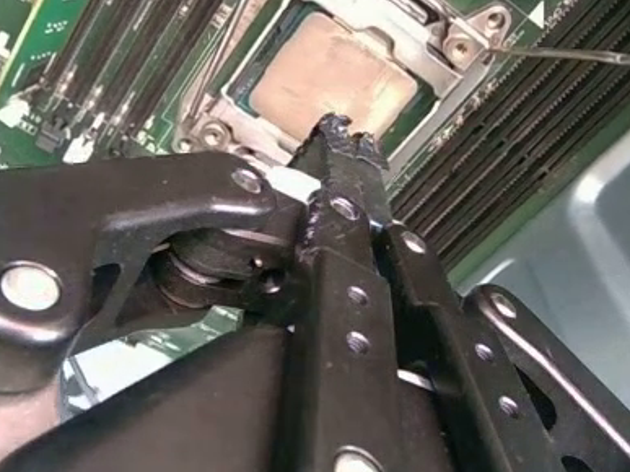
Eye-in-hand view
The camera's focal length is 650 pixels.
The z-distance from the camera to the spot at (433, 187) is 231 mm.
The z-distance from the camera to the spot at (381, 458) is 68 mm.
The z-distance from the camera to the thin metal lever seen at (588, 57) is 202 mm.
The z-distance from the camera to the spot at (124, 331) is 99 mm.
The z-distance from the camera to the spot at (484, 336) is 100 mm.
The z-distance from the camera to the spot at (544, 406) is 107 mm.
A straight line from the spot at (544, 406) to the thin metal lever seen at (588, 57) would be 135 mm long.
